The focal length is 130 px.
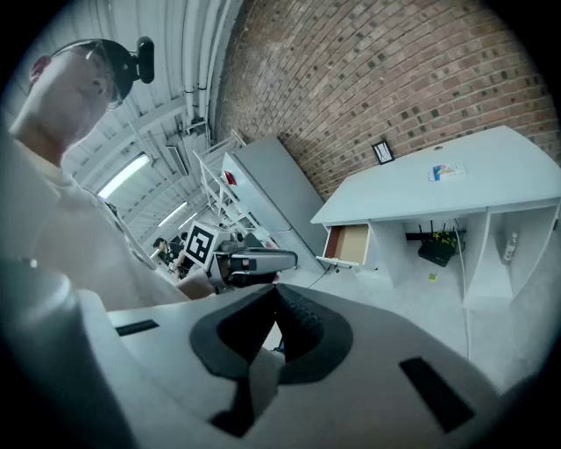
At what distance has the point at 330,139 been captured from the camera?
0.948 m

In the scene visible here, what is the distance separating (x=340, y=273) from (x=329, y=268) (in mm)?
167

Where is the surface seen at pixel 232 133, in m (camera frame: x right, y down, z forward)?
(-0.629, -1.197, 1.586)

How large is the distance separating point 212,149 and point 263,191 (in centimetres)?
105.9

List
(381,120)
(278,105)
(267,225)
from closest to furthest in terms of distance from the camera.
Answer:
(381,120) → (278,105) → (267,225)

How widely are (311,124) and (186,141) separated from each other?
2047mm

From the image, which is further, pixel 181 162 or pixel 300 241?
pixel 181 162

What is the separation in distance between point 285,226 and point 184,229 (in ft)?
15.538

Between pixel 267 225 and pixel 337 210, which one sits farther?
pixel 267 225

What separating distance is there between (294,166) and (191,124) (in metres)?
1.721

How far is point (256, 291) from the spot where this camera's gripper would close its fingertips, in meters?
0.019

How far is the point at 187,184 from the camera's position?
12.407 ft

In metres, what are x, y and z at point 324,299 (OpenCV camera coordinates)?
(0.031, 0.052, 0.077)

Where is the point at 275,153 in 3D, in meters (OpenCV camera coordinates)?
(-0.026, -0.638, 1.191)

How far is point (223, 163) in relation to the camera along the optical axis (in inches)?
44.22

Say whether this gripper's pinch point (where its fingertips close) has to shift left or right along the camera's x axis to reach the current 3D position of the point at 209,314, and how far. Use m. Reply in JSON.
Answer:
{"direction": "left", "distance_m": 0.030}

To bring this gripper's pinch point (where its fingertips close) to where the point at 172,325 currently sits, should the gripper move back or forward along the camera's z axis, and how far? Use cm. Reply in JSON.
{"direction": "back", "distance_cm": 6.5}

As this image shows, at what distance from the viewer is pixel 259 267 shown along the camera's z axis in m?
0.198

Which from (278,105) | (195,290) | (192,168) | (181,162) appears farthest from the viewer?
(192,168)

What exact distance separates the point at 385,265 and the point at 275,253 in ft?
2.796

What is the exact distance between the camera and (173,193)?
353.5 cm

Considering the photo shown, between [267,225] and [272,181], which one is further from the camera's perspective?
[267,225]

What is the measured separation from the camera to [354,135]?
2.607 ft

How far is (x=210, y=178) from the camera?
210.2 cm

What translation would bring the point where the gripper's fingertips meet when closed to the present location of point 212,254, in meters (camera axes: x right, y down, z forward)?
(-0.099, 0.002, 0.091)

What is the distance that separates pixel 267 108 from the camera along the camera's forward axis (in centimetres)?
108.1

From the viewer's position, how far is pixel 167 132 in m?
1.587
